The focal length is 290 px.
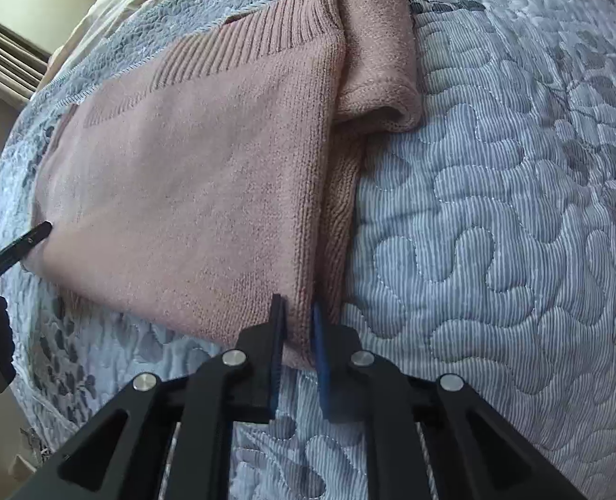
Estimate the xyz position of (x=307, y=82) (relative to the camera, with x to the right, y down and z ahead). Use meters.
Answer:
(0.000, -0.083, 0.127)

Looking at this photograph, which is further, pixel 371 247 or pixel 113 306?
pixel 113 306

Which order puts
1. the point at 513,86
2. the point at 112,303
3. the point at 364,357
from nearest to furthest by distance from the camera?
the point at 364,357
the point at 513,86
the point at 112,303

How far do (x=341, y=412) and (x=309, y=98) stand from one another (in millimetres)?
130

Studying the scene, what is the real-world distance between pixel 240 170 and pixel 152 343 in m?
0.124

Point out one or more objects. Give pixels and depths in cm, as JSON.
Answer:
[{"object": "bed", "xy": [510, 207], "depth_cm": 10.0}, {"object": "sweater", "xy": [204, 170], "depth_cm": 16.4}]

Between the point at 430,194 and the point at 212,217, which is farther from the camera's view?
the point at 212,217

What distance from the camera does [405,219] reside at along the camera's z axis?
117 millimetres

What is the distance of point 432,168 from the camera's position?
11.7 cm

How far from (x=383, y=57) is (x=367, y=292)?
112 millimetres

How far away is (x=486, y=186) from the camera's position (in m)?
0.105

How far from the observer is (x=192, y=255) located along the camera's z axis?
0.500ft

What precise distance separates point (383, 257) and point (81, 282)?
0.239m

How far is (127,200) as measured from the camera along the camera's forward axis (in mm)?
196

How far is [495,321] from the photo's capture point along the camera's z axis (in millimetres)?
96

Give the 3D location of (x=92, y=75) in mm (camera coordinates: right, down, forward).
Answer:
(-394, -315, 343)

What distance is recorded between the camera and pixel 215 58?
0.570ft

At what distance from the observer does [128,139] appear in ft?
0.651
